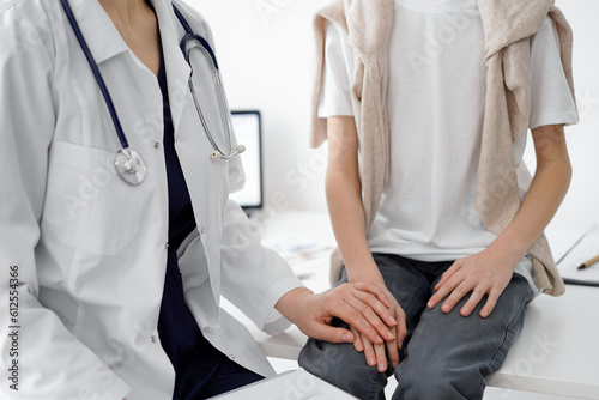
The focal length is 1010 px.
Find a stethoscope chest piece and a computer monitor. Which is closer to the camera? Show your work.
Stethoscope chest piece: at (129, 167), depth ≈ 119.0 cm
Computer monitor: at (249, 157), depth ≈ 222.6 cm
Depths: 119.0 < 222.6
Closer to the camera: stethoscope chest piece
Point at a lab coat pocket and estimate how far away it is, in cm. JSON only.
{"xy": [89, 200], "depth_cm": 116.8}
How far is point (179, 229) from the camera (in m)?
1.316
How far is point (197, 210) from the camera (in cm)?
129.0
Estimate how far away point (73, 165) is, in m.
1.155
